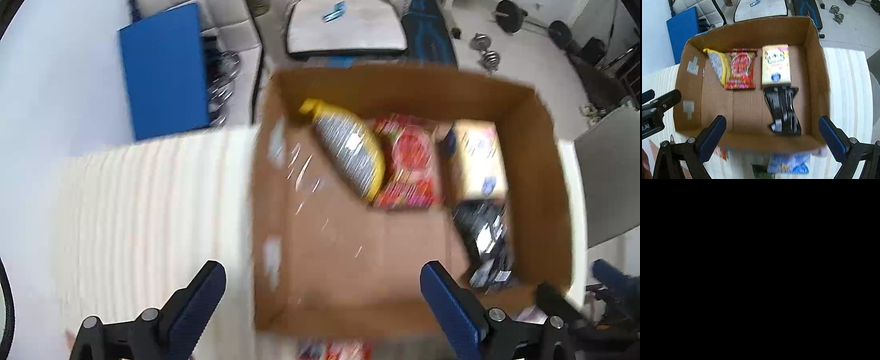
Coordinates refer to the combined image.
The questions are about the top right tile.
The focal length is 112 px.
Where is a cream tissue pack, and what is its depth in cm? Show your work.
Location: (776, 66)
Endpoints: (762, 65), (789, 64)
Size in pixels = √((789 - 762)² + (65 - 64)²) = 27 px
Real size ≈ 5.9 cm
Depth = focal length × real size / size in pixels = 112 × 5.9 / 27 = 24.5 cm
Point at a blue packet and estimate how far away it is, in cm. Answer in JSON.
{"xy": [789, 164], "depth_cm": 19.1}
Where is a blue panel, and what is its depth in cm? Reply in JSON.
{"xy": [683, 32], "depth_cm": 55.2}
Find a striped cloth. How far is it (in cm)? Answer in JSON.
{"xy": [845, 88], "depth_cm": 25.8}
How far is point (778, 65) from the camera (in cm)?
22.9
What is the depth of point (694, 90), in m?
0.261
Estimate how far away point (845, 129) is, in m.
0.235
